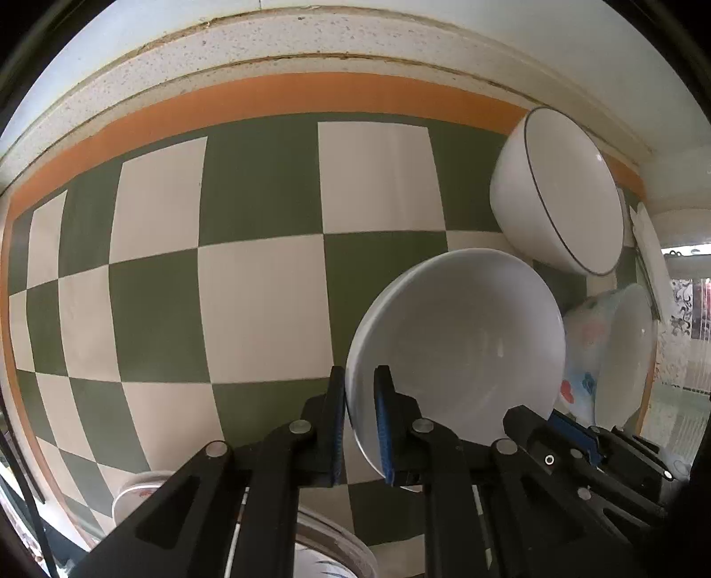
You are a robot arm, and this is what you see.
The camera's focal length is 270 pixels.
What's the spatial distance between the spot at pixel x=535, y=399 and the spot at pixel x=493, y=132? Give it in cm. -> ~20.6 centimeters
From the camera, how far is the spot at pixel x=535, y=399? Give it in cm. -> ~11.9 centimeters
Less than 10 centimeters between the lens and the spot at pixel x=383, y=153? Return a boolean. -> false
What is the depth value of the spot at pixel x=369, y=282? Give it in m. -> ~0.162 meters
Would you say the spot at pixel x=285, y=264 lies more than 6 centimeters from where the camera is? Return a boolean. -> true
